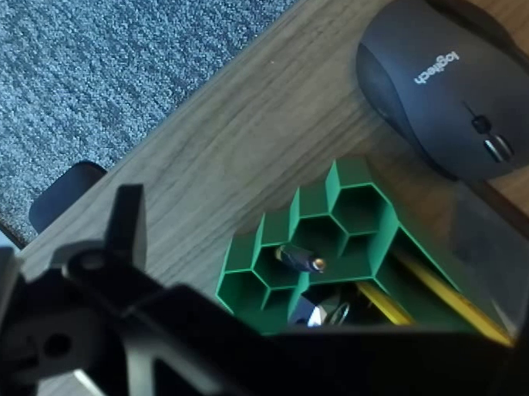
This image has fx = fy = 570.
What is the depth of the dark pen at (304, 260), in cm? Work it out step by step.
Physical size ~ 2.5 cm
Edge pixels: (275, 250), (324, 268)
Apparent size = sqrt((324 - 275)**2 + (268 - 250)**2) = 52 px
Depth = focal length * physical size / apparent size = 570 * 2.5 / 52 = 27.4 cm
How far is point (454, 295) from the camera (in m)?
0.248
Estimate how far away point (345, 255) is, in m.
0.274
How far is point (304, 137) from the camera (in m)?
0.309
